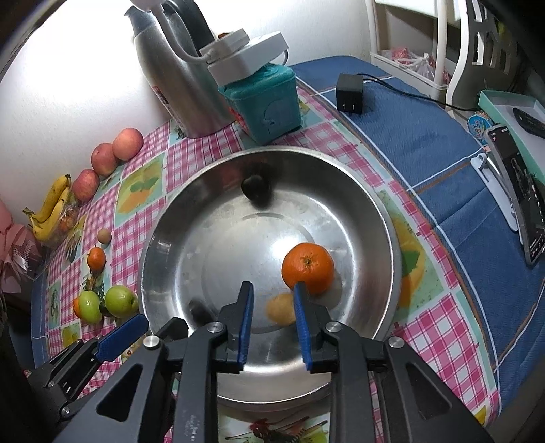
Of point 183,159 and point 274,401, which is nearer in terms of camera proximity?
point 274,401

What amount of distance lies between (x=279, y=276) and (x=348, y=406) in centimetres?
13.9

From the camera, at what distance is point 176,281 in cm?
19.8

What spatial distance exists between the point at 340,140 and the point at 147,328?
28.3 cm

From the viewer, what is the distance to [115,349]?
104 mm

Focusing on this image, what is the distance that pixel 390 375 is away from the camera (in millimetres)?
51

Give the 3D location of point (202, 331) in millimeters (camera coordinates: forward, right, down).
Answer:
(74, -27, 38)

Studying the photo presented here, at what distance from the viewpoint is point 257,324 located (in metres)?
0.166

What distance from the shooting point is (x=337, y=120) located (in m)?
0.242

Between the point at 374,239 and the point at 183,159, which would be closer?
the point at 374,239

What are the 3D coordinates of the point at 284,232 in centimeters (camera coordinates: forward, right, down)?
(19.4, 1.2, -0.2)

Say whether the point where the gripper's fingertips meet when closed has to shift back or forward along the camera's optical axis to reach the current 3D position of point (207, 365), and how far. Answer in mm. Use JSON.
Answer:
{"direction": "back", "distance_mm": 73}

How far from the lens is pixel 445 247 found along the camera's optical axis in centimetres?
14.4

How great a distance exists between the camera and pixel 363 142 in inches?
8.50

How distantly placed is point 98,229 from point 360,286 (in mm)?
417

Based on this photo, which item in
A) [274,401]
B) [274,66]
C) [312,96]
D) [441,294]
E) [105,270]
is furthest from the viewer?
[312,96]

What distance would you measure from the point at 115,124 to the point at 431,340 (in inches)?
24.73

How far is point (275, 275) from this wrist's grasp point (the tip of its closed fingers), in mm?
50

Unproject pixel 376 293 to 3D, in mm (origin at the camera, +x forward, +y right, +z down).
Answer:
(133, 76, 43)

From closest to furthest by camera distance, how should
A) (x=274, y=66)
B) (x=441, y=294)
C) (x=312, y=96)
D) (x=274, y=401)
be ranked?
(x=274, y=401)
(x=441, y=294)
(x=274, y=66)
(x=312, y=96)

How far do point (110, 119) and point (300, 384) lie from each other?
0.566 m

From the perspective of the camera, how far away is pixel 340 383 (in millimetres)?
49

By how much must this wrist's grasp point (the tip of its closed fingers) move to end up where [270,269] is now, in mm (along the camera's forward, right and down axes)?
(54, -2, -6)

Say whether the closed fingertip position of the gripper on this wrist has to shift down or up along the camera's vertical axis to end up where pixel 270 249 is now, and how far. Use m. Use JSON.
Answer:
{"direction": "up", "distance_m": 0.023}

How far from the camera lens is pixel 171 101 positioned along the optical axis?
23.7cm

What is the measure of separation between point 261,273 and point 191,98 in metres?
0.261

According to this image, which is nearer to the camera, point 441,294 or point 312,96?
point 441,294
